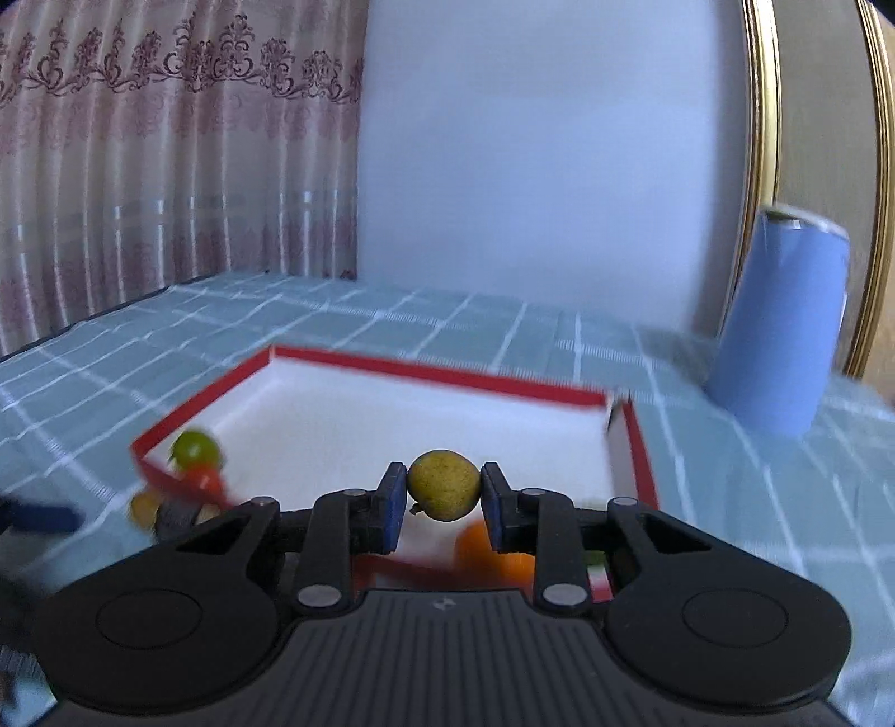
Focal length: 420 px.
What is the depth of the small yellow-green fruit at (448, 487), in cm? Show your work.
Physical size: about 2.4 cm
Opposite edges: (412, 463), (475, 506)
Apparent size = sqrt((475 - 412)^2 + (506 - 463)^2) = 76 px
Depth = focal length * physical size / apparent size = 420 * 2.4 / 76 = 13.3 cm
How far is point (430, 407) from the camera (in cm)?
34.4
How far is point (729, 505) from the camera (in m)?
0.243
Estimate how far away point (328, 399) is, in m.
0.346
